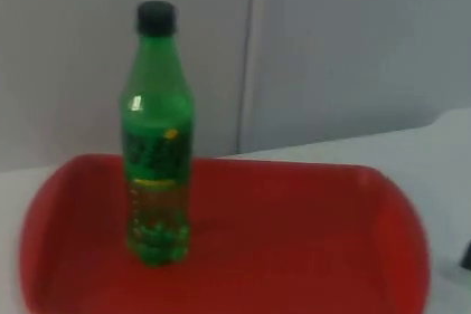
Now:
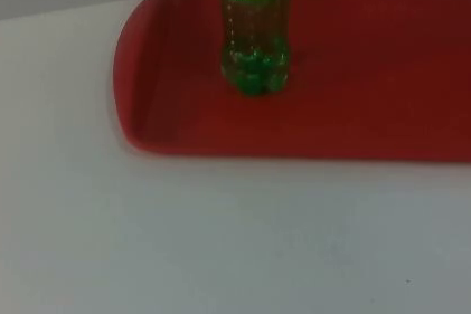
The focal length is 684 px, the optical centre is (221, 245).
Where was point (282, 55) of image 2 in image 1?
[183, 231]
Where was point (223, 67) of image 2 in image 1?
[127, 239]
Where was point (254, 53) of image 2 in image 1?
[157, 227]
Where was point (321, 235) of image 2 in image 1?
out of view
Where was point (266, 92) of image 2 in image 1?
[168, 263]
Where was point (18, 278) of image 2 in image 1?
out of view
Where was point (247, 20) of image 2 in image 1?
[150, 203]
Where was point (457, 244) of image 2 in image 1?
out of view
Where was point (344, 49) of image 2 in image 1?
[240, 223]
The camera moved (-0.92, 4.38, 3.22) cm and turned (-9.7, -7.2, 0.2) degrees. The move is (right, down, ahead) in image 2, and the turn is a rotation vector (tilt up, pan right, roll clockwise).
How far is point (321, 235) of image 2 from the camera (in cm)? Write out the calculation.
Same point in image 1: out of view, so can't triangulate
Depth by eye ≈ 51.8 cm
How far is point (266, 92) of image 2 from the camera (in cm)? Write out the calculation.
Same point in image 1: (168, 263)
Lens distortion: small
Corrected for the turn = (168, 263) rotated by (9.7, 7.2, -0.2) degrees = (254, 146)
Parallax in y = 146 - 92 = 54 px
Pixels from centre = 146 - 245 = -99 px
Depth = (focal length × move down - pixels from centre × move ahead) / parallax = (684 × 4.38 - (-99) × 3.22) / 54 = (2995.92 - (-318.78)) / 54 = 3314.7 / 54 = 61.4 cm
